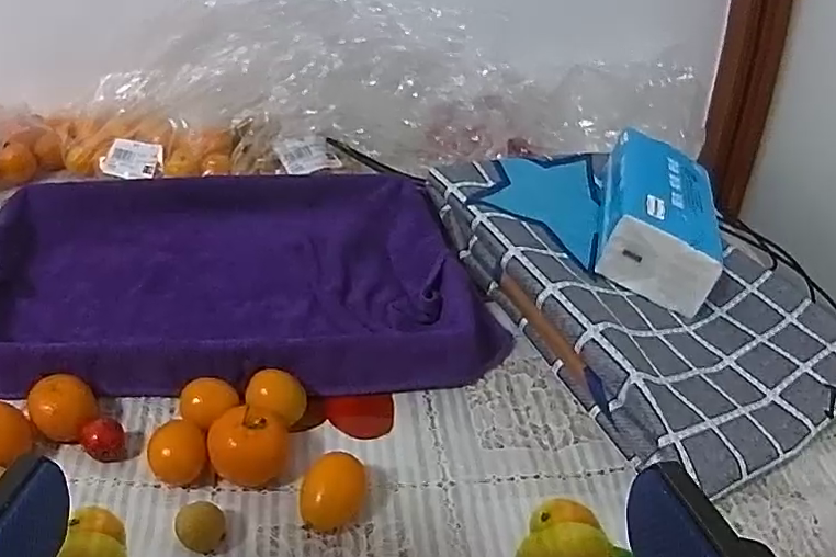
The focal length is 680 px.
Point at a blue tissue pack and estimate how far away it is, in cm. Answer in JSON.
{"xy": [659, 215], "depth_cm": 44.0}
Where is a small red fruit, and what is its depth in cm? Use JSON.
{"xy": [103, 438], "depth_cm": 33.9}
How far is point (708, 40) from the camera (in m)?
0.668
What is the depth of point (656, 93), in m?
0.659
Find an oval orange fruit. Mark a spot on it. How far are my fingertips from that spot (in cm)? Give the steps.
Where the fingertips would meet: at (354, 457), depth: about 12.9 cm
Oval orange fruit: at (332, 491), depth: about 31.5 cm
Ahead = object depth - fingertip depth = 31.5 - 12.9 = 18.6 cm
Right of the fingertips: about -0.9 cm
Down from the fingertips: about 7.0 cm
Distance = sqrt(ahead^2 + right^2 + down^2) = sqrt(18.6^2 + (-0.9)^2 + 7.0^2) = 19.9 cm
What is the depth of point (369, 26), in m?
0.625
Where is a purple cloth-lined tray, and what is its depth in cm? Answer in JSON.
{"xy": [204, 281], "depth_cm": 47.9}
